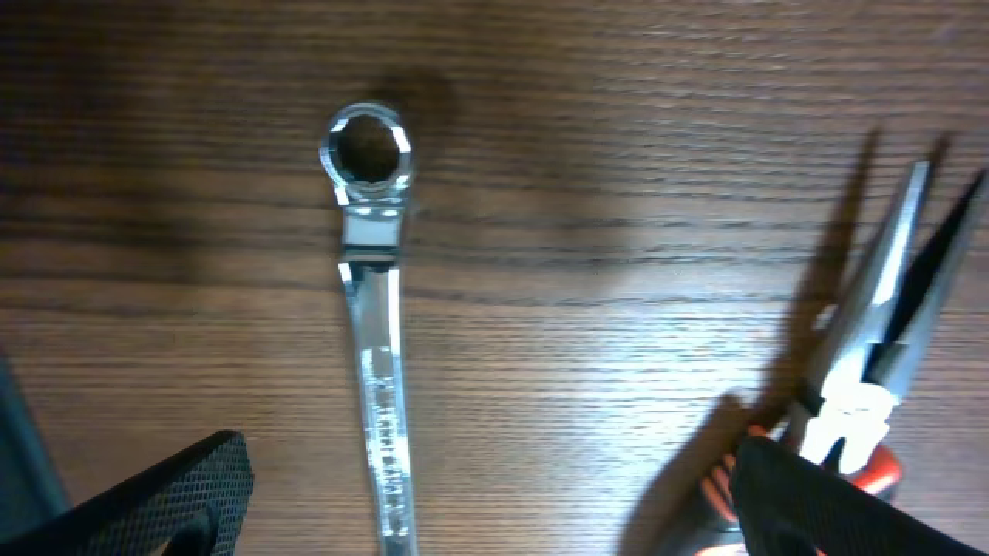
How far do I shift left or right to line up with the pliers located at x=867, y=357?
The lateral shift required before the jaws line up with the pliers located at x=867, y=357 is 9.0 centimetres right.

